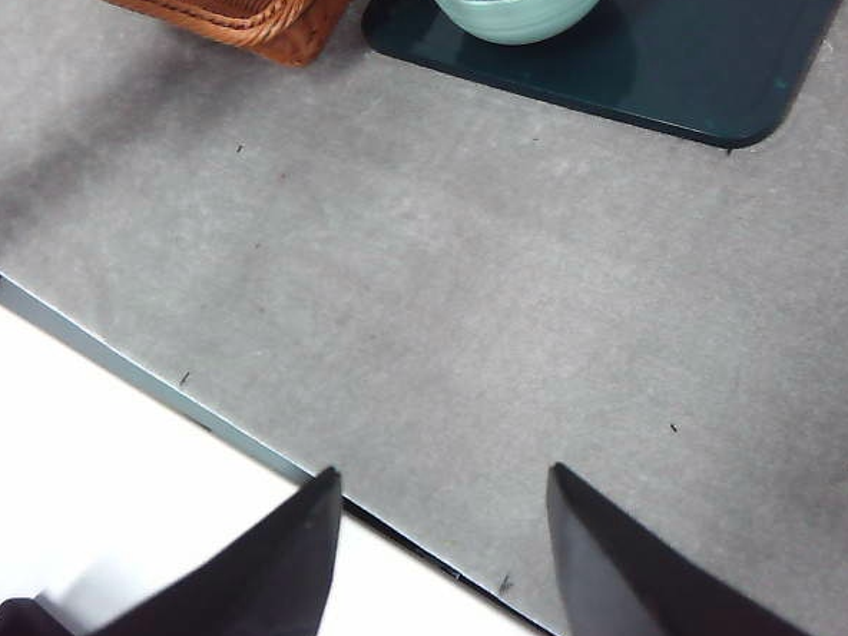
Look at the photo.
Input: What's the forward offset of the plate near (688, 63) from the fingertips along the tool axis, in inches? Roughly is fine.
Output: 11
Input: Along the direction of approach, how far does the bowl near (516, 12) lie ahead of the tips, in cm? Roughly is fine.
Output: 26
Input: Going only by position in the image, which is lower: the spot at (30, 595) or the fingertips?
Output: the spot at (30, 595)
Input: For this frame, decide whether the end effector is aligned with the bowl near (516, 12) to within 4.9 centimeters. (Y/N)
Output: N
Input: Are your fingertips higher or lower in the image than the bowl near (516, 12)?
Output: lower
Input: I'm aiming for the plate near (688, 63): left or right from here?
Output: right
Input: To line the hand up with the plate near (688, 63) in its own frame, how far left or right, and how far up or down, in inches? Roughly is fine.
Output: 5 to the right and 3 up
